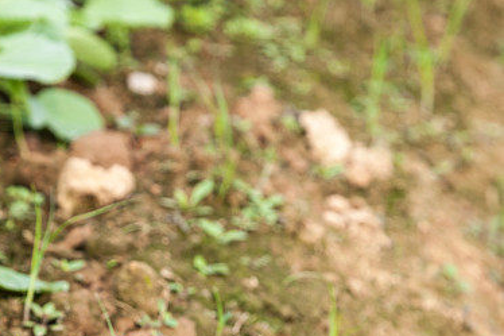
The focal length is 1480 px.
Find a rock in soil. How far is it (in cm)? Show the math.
Location: (92, 185)
Edges: (58, 192), (134, 178)
Size in pixels = sqrt((134 - 58)**2 + (192 - 178)**2) = 77 px
Real size ~ 4.4 cm
Distance = focal length * real size / size in pixels = 1480 * 4.4 / 77 = 84.6 cm
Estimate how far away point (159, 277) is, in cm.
80.8
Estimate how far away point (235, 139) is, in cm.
95.7
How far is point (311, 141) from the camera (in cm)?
98.6
